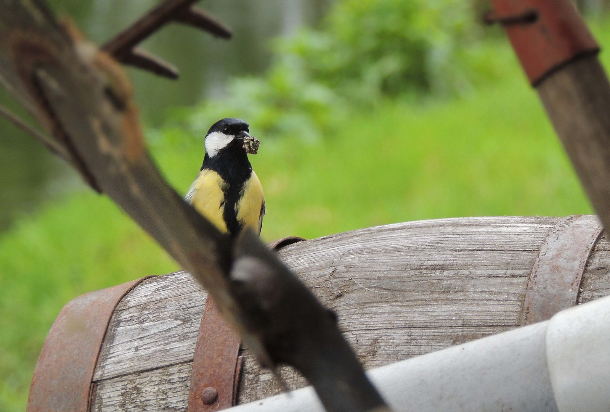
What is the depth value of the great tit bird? 70.2 centimetres
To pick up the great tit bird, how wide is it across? 5.2 centimetres
